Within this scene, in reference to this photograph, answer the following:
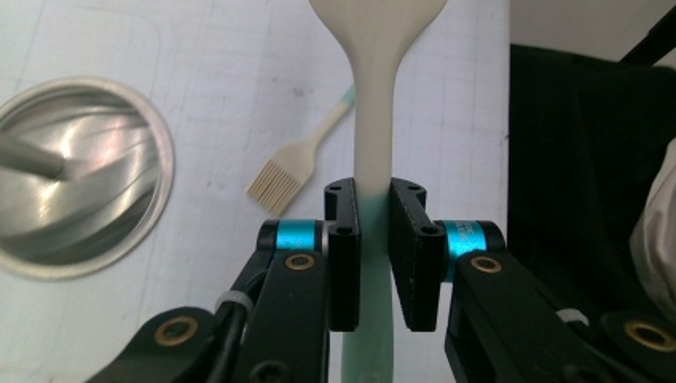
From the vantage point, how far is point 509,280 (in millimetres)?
63

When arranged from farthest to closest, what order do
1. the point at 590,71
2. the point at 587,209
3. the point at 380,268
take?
the point at 590,71, the point at 587,209, the point at 380,268

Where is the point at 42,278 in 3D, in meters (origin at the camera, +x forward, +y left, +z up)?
(0.233, 0.201, -0.059)

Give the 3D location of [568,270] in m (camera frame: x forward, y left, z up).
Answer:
(0.333, -0.223, -0.077)

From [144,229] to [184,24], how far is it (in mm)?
162

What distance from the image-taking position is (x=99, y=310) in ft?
0.764

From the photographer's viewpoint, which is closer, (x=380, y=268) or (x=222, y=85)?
(x=380, y=268)

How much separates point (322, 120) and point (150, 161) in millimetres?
128

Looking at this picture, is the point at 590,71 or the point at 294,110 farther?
the point at 590,71

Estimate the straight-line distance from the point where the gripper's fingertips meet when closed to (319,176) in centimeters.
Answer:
14.3

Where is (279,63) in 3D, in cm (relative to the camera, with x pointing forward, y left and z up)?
(26.9, 4.6, 10.0)

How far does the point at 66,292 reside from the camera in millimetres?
234

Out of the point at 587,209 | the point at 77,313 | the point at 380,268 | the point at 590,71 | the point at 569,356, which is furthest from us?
the point at 590,71

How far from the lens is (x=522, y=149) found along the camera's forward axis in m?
0.340

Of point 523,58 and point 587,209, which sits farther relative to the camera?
point 523,58

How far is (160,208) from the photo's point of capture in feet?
0.799

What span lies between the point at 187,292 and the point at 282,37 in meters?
0.204

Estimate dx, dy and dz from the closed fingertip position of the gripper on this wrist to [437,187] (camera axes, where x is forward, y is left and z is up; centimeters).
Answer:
(14.1, -6.3, 1.0)

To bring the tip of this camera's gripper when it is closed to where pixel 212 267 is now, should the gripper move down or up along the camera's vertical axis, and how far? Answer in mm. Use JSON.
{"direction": "down", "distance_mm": 45}

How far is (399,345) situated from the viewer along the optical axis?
235 mm

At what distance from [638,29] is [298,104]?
49.69 inches

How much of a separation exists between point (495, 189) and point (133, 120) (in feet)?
0.891

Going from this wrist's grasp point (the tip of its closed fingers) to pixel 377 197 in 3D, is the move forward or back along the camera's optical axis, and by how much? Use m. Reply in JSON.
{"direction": "back", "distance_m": 0.019}

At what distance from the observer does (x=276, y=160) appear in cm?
24.8

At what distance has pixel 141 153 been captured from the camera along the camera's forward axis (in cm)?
24.8

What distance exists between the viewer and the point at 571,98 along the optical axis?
0.341 meters

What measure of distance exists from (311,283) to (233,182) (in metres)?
0.203
